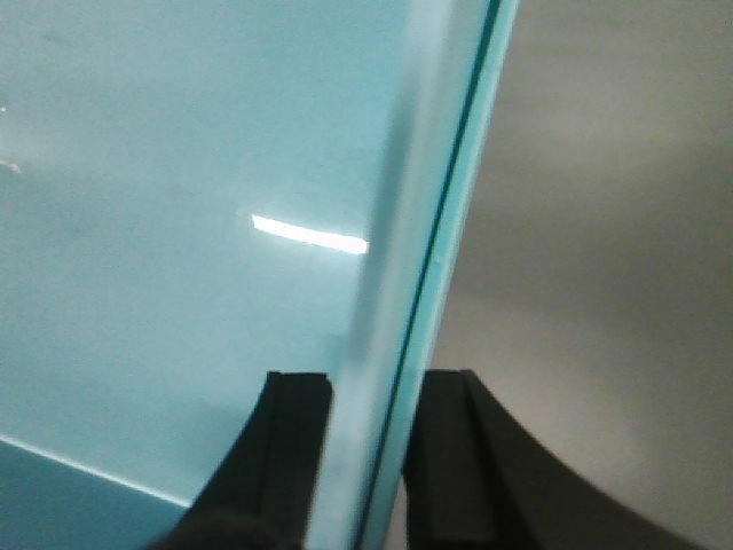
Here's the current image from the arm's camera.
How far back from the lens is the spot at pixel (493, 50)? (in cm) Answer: around 11.5 centimeters
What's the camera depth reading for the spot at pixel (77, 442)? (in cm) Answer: around 21.8 centimeters
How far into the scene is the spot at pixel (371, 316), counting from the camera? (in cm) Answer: around 10.3 centimeters
